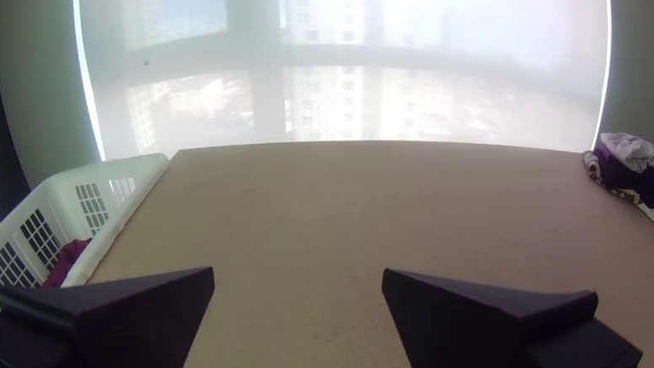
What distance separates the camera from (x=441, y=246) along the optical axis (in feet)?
0.994

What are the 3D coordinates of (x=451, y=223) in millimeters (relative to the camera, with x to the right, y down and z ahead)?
(159, 47, 341)

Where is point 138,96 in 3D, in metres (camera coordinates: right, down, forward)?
(-0.521, -0.258, 0.665)

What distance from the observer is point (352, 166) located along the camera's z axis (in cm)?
47.3

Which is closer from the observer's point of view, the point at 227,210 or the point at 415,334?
the point at 415,334

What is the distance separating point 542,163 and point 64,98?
1375 millimetres

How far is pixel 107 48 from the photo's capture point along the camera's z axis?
22.85 inches

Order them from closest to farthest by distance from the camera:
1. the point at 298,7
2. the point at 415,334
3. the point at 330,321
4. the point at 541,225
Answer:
the point at 415,334 < the point at 330,321 < the point at 541,225 < the point at 298,7

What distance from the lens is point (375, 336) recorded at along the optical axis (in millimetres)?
207

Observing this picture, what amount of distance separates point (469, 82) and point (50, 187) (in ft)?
3.753

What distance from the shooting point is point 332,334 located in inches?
8.24

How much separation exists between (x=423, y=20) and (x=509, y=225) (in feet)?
1.862

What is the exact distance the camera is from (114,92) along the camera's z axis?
0.646m

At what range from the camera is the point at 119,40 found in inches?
22.76

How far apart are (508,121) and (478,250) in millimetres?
693

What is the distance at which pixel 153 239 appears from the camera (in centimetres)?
30.2

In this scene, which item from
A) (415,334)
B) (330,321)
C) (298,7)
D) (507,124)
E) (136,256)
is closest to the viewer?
(415,334)

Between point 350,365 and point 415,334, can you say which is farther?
point 350,365

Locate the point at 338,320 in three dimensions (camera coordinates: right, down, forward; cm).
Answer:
(1.1, 11.3, 22.1)

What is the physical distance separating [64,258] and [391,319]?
0.637 metres

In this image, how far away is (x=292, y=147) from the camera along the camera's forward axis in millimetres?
547

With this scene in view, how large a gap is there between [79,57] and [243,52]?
0.544 m

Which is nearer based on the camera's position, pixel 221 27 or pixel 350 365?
pixel 350 365
